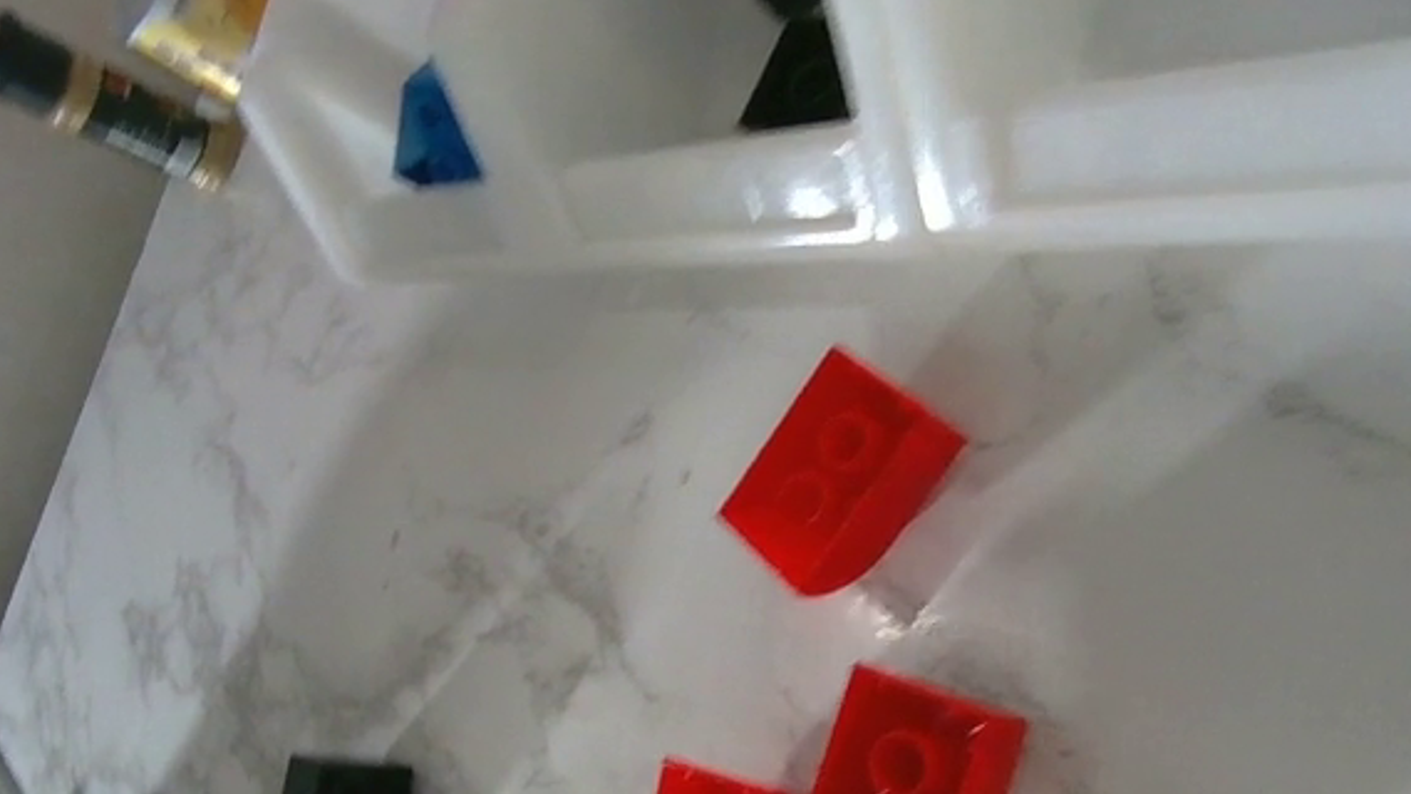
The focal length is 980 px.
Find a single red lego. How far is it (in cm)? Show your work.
Pixel: (836, 472)
Edge pixels: (776, 574), (901, 392)
Apparent size = sqrt((901 - 776)^2 + (574 - 392)^2) = 221 px
Actual size ≈ 4.7 cm
Distance = focal length * actual size / apparent size = 980 * 4.7 / 221 = 20.8 cm
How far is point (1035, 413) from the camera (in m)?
0.209
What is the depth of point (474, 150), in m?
0.265
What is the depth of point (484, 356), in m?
0.336
